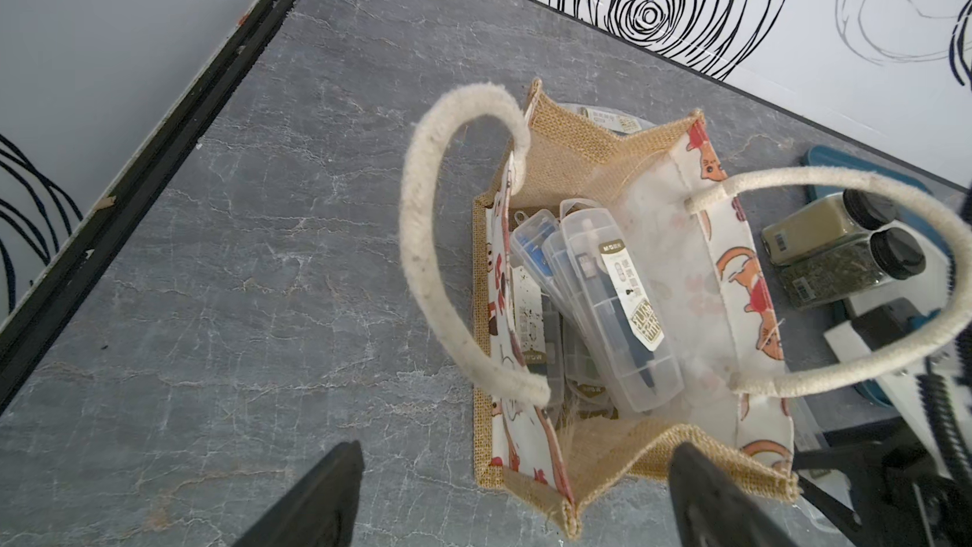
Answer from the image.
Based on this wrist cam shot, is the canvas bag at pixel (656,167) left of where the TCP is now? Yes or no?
no

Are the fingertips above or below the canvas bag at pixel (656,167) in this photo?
below

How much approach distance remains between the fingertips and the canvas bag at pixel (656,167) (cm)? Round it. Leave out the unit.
21

